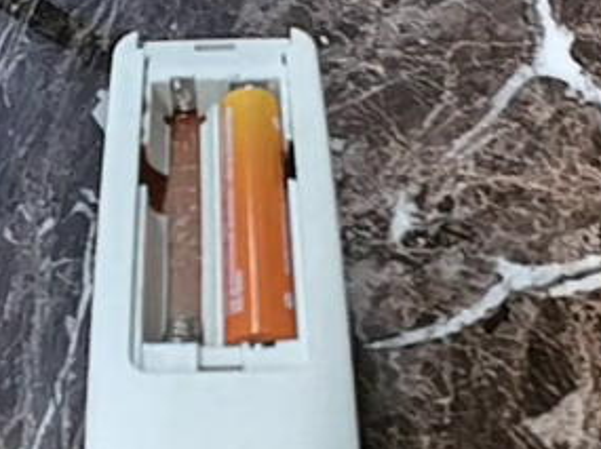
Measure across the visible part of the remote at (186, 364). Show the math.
True span ≈ 3.5 cm
Edge pixels: (89, 364), (353, 364)
Span in the image = 353 - 89 = 264 px
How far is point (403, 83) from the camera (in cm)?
23.3
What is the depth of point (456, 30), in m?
0.225
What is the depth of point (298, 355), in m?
0.094
